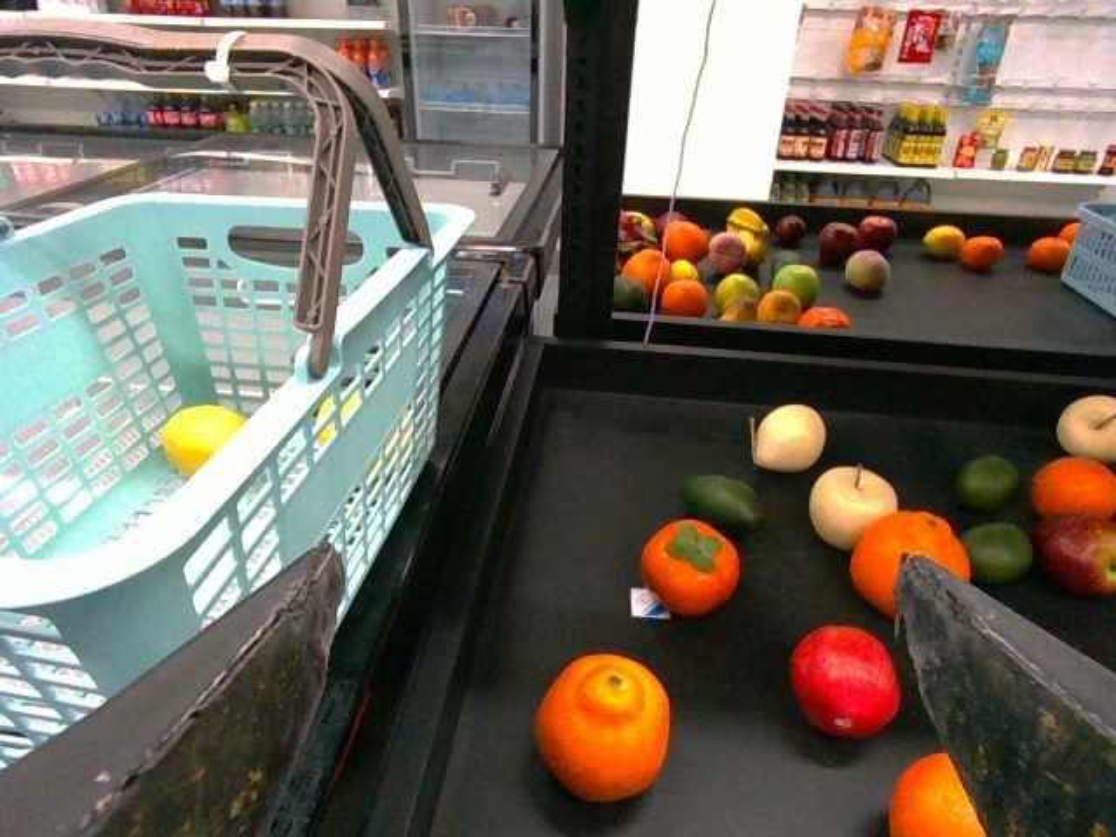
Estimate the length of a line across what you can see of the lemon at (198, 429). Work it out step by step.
Real size ≈ 5.2 cm
Endpoints: (169, 459), (222, 406)
Size in the image = √((222 - 169)² + (459 - 406)²) = 75 px
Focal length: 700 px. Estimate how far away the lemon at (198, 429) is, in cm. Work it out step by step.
Distance = focal length · real size / size in the image = 700 · 5.2 / 75 = 48.5 cm
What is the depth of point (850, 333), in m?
1.00
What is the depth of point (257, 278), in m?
0.53
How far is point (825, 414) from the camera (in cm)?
93.4
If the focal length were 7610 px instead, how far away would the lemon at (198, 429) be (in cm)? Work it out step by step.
Distance = focal length · real size / size in the image = 7610 · 5.2 / 75 = 527.6 cm
